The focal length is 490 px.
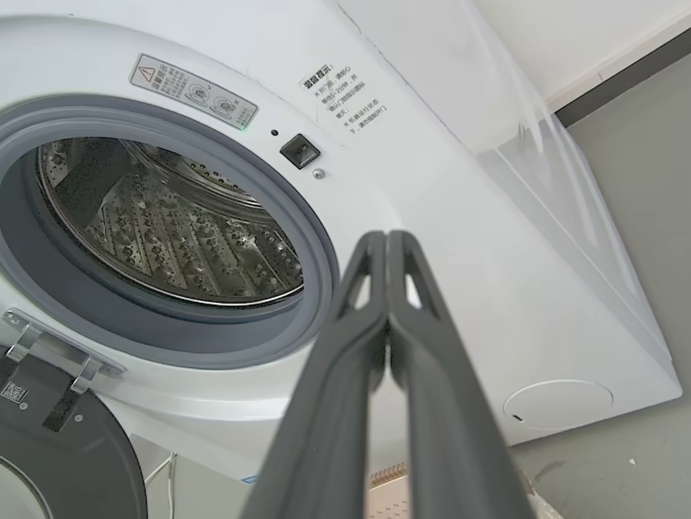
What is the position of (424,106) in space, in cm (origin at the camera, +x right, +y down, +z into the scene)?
(4.9, -9.6, 29.8)

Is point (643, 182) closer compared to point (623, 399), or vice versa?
point (623, 399)

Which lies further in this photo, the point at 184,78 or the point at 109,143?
the point at 109,143

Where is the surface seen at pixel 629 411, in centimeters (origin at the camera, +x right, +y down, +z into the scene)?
(31.2, 16.8, 52.7)

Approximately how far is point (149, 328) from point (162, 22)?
1.335ft

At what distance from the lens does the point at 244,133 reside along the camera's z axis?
35.2cm

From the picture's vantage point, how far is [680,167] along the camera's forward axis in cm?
68.2

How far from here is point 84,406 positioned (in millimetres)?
586

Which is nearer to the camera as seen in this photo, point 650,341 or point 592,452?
point 650,341

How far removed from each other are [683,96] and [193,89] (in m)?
0.80

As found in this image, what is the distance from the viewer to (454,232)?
0.37m

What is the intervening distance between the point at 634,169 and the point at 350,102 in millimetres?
648

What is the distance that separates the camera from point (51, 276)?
0.54 metres

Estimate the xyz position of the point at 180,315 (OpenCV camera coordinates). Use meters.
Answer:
(-0.207, 0.068, 0.638)

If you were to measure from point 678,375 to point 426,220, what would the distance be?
1.300ft

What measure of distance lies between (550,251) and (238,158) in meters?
0.25

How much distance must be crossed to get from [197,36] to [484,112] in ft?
0.79

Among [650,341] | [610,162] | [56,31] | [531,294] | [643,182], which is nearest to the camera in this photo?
[56,31]

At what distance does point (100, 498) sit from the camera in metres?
0.59

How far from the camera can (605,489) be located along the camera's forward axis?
530 millimetres

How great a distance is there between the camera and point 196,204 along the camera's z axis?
0.89 metres

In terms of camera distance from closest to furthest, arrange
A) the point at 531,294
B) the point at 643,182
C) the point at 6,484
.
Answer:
the point at 531,294
the point at 6,484
the point at 643,182

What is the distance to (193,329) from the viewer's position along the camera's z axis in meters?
0.62
